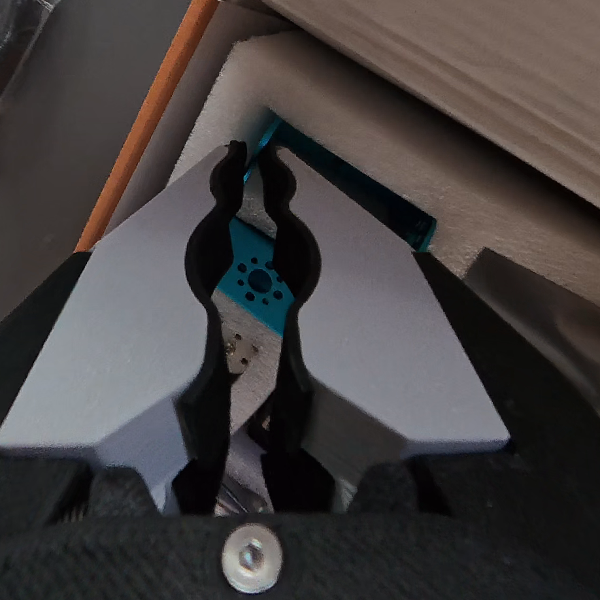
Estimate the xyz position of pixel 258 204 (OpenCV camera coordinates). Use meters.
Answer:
(-0.014, -0.032, 0.163)

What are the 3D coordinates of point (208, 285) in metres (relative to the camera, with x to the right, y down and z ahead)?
(-0.018, -0.004, 0.102)

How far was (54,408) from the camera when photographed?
70 millimetres

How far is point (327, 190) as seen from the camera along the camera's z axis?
11.0cm

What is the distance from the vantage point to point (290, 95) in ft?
0.490

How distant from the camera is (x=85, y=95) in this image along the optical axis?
0.825ft

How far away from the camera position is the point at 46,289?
8.5cm

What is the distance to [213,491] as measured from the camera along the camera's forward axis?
0.217 metres

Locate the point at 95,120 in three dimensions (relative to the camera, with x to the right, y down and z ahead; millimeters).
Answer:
(-108, -95, 256)

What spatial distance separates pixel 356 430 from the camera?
0.237 feet

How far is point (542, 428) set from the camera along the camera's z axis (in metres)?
0.073

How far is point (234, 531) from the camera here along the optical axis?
58mm
